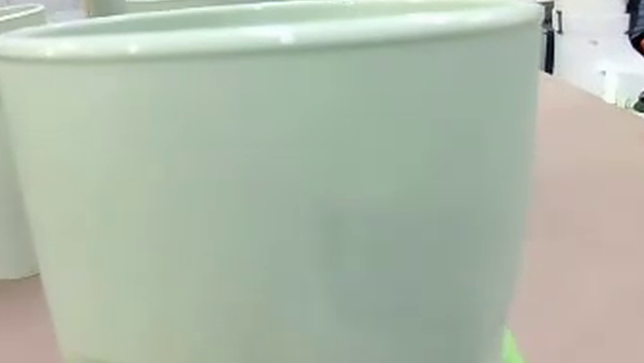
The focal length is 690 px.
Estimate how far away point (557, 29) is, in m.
0.946
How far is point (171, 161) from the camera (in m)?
0.067
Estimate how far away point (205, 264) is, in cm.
6.9
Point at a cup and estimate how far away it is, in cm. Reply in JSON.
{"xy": [279, 320], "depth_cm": 7.1}
